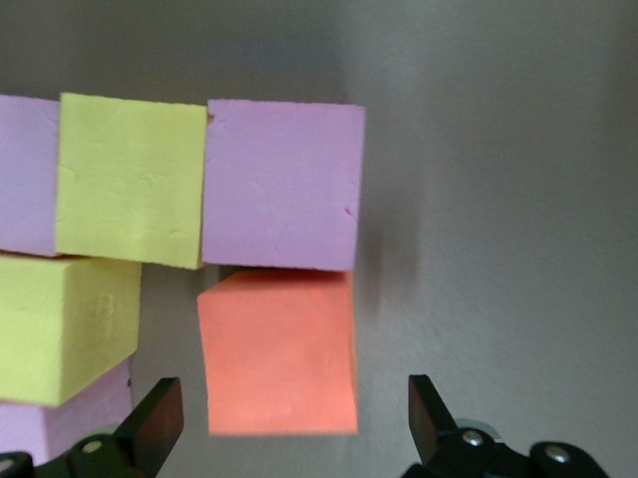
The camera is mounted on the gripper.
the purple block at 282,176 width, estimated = 5.9 cm
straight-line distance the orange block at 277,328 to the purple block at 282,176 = 5.8 cm
